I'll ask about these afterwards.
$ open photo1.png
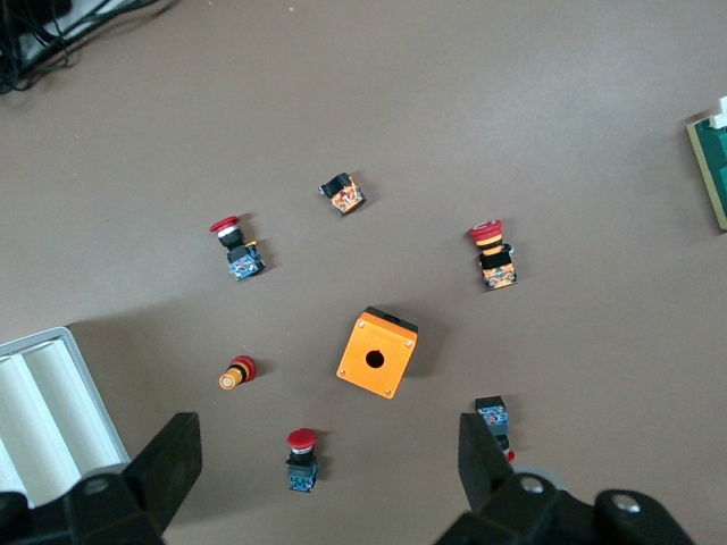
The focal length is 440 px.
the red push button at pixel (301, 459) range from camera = 23.6 in
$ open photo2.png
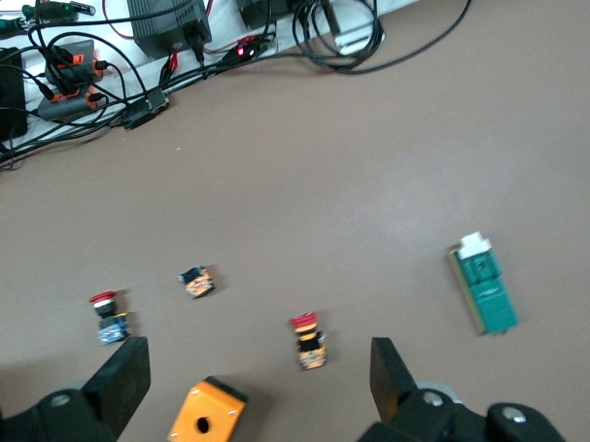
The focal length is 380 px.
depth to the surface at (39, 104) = 27.0 in
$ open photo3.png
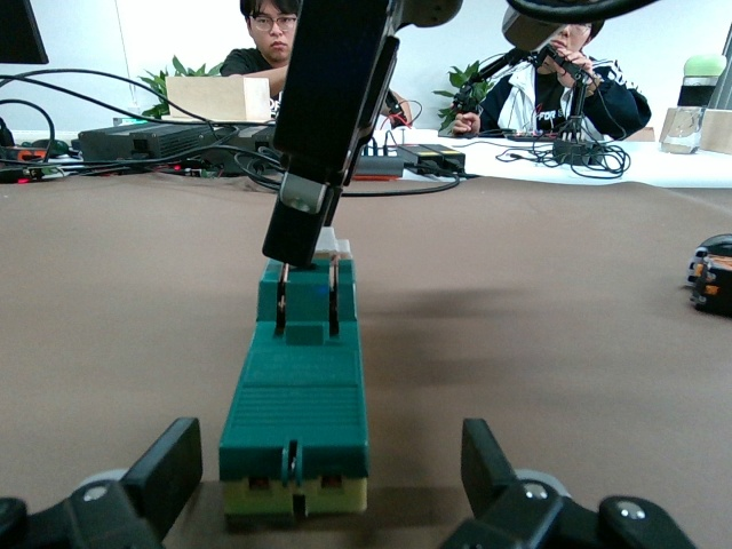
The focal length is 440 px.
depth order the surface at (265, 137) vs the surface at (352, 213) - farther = the surface at (265, 137)
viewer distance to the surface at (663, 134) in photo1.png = 18.5 in
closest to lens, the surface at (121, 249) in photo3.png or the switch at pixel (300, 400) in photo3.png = the switch at pixel (300, 400) in photo3.png
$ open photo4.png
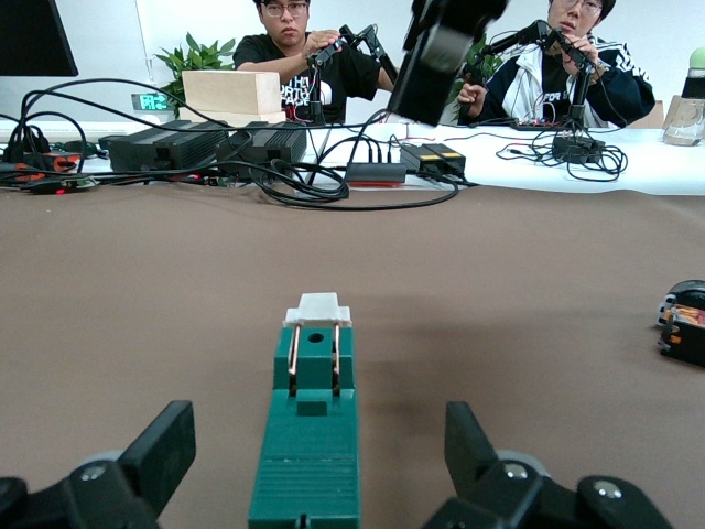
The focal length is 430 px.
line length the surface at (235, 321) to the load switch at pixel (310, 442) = 6.3 in
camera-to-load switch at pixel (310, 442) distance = 7.5 in
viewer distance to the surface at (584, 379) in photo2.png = 20.0 in
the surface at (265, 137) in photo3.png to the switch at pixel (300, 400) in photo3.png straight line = 22.9 in
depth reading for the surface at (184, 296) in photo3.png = 11.0 in
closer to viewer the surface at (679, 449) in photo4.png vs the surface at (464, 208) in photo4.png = the surface at (679, 449) in photo4.png
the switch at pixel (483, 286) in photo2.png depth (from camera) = 20.1 in
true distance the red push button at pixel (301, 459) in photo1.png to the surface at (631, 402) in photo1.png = 16.7 in
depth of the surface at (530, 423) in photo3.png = 7.0 in
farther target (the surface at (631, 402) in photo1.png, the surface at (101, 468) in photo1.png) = the surface at (101, 468) in photo1.png
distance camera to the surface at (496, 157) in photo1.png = 19.9 in
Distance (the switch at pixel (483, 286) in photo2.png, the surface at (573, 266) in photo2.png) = 5.5 in
